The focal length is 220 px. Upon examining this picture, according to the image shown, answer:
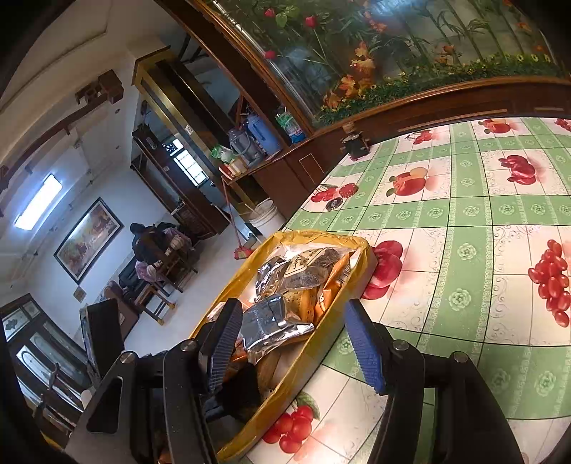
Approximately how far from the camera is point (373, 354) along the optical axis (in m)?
0.07

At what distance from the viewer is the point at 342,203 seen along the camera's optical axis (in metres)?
0.41

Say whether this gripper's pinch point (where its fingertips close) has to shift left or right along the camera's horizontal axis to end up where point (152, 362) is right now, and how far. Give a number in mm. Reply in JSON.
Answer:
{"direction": "left", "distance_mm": 57}

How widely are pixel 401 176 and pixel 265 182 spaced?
4.799ft

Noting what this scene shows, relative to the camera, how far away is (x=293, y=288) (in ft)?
0.79

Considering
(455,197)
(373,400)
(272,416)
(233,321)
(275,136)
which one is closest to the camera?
(233,321)

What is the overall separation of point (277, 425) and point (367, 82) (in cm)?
136.6

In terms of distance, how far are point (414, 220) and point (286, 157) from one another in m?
1.29

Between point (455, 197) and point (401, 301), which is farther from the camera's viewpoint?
point (455, 197)

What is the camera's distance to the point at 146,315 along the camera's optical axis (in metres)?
3.18

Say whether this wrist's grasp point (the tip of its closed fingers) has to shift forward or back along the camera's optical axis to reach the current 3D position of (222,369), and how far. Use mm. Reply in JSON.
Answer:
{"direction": "back", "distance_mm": 51}

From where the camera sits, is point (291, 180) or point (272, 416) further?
point (291, 180)

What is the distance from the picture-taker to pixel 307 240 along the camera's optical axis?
323mm

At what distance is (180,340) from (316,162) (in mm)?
2099

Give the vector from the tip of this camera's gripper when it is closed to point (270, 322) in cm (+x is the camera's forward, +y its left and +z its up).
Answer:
(7.3, 2.1, -3.7)

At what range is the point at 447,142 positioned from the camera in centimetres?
32.8

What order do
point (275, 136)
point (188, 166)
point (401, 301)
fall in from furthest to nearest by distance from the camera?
point (188, 166) → point (275, 136) → point (401, 301)

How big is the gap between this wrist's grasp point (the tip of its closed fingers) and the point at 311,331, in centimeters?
7.5

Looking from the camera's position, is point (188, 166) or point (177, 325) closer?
point (177, 325)

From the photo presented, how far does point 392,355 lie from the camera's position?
69mm

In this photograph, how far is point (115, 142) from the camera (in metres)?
2.85

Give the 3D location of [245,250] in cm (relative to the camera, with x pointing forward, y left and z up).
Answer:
(234.3, 49.2, -5.0)

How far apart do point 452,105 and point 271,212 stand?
64.38 inches

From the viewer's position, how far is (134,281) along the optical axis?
11.170 ft

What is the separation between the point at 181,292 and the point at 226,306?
3226 millimetres

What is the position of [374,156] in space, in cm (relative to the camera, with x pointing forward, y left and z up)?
(47.6, -20.2, 21.6)

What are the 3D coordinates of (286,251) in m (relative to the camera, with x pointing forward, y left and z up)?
(0.377, 0.008, -0.010)
